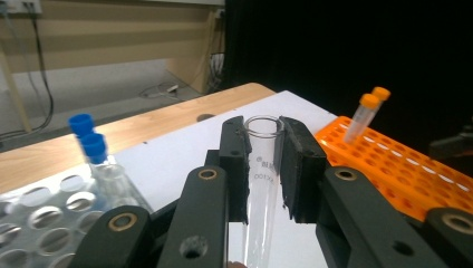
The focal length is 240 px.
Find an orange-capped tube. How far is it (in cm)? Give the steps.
Location: (367, 109)
Edges: (349, 142), (373, 95)
Size in the image = √((373 - 349)² + (142 - 95)²) = 53 px
Actual size ≈ 7.9 cm
Depth = focal length × actual size / size in the image = 240 × 7.9 / 53 = 35.8 cm
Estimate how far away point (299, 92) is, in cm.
131.4
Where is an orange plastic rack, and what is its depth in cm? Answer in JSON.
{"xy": [421, 185], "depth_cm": 32.2}
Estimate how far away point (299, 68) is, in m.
1.28
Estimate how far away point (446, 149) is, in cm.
30.9
